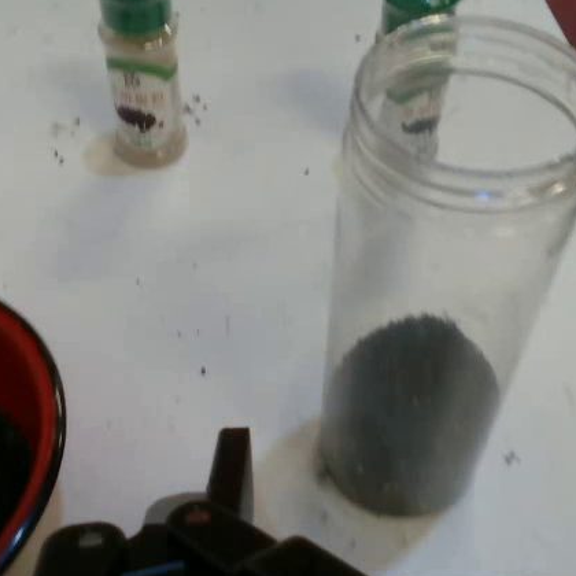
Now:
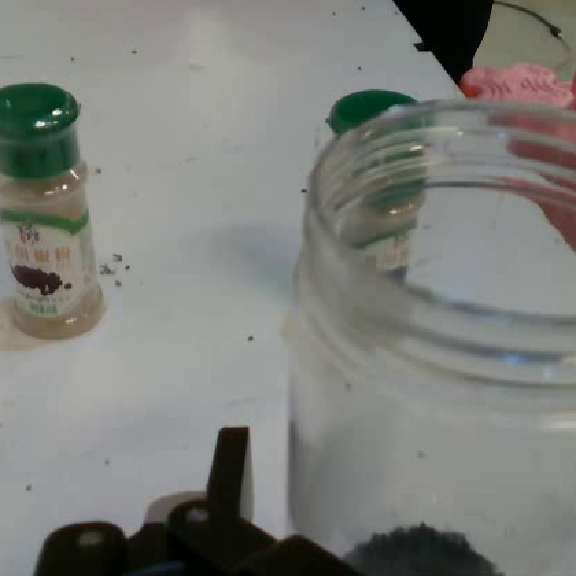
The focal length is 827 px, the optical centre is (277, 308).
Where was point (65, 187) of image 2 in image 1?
[160, 41]
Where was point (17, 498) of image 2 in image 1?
[128, 287]
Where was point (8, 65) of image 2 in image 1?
out of view
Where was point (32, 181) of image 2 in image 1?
[135, 36]
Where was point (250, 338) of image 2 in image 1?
[306, 171]
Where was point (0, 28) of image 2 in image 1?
out of view
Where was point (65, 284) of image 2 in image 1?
[158, 122]
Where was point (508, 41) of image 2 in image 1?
out of view
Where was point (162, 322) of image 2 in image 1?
[234, 157]
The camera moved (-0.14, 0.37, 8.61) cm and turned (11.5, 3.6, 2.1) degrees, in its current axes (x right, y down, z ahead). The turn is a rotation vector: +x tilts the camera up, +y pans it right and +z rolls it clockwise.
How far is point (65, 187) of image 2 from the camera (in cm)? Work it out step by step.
Match in image 1: (160, 41)
Lens distortion: small
Corrected for the turn = (160, 41) rotated by (-11.5, -3.6, -2.1) degrees = (106, 219)
Disparity in x = 106 - 65 = 41 px
Pixels from centre = 106 - 277 = -171 px
Depth = (focal length × move right - pixels from centre × move ahead) / disparity = (827 × (-0.14) - (-171) × 8.61) / 41 = (-115.78 - (-1472.31)) / 41 = 1356.53 / 41 = 33.1 cm
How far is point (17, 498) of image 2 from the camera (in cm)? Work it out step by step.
Match in image 1: (128, 287)
Lens distortion: small
Corrected for the turn = (128, 287) rotated by (-11.5, -3.6, -2.1) degrees = (73, 462)
Disparity in x = 73 - 17 = 56 px
Pixels from centre = 73 - 277 = -204 px
Depth = (focal length × move right - pixels from centre × move ahead) / disparity = (827 × (-0.14) - (-204) × 8.61) / 56 = (-115.78 - (-1756.44)) / 56 = 1640.66 / 56 = 29.3 cm
